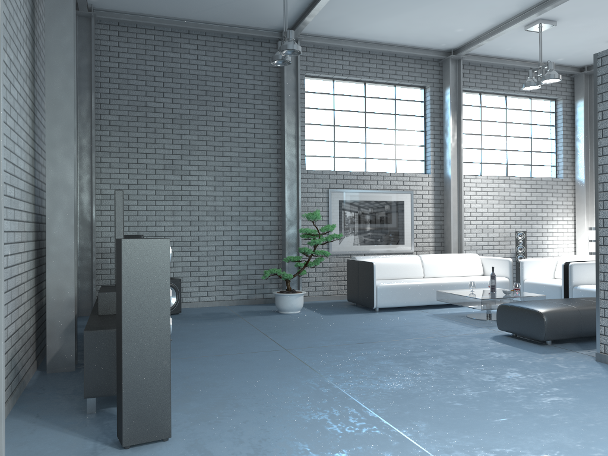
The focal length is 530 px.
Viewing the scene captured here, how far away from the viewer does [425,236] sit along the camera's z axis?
870 centimetres

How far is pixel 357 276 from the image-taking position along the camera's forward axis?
24.0 feet

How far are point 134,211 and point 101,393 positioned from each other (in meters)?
4.41

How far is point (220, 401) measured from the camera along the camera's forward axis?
10.9ft

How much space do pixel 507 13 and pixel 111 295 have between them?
20.8ft

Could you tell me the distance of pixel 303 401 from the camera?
3.33 meters

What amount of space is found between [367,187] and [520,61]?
360 cm

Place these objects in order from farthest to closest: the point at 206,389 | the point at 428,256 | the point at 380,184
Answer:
1. the point at 380,184
2. the point at 428,256
3. the point at 206,389

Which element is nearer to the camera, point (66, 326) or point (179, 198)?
point (66, 326)

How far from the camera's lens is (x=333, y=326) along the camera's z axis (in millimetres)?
5932

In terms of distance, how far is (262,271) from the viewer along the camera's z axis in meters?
7.80

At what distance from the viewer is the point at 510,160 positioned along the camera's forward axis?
9.52 metres

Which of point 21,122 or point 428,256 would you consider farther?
point 428,256

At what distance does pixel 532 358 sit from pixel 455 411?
5.29ft

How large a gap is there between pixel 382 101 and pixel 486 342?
4.88 metres

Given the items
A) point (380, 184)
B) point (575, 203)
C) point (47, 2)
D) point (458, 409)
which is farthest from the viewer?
point (575, 203)

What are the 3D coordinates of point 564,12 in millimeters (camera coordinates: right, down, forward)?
(3520, -2911, 7103)

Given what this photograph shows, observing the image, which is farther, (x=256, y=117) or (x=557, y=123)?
(x=557, y=123)

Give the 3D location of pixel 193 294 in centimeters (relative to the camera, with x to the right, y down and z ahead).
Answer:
(-156, 95, 747)

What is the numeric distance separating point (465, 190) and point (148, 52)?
5492 mm

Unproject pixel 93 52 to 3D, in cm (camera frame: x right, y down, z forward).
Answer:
(-271, -226, 678)

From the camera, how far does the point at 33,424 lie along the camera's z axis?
2965 mm

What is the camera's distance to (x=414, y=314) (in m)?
6.72
